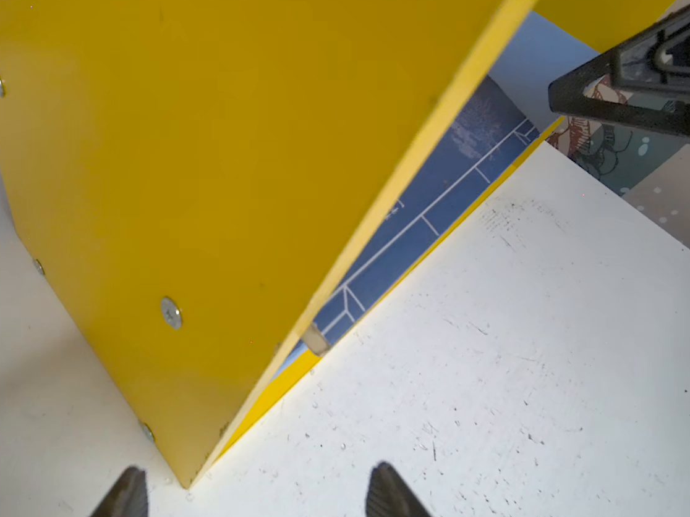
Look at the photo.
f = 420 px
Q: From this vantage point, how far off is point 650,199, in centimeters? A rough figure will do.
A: 69 cm, roughly.
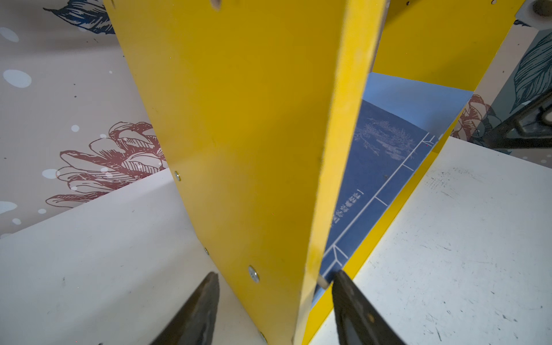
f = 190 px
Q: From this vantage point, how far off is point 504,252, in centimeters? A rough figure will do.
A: 28 cm, roughly.
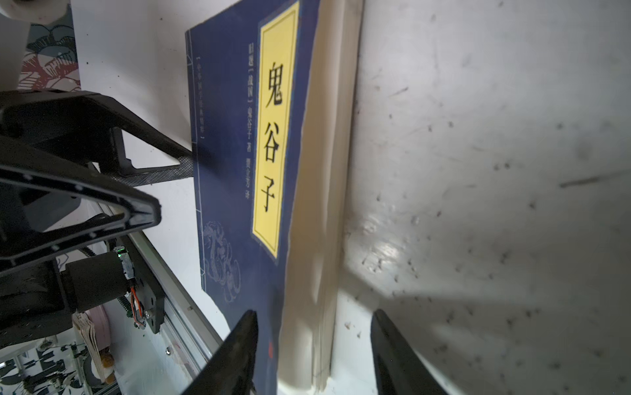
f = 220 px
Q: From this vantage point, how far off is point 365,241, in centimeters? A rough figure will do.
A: 10 cm, roughly.
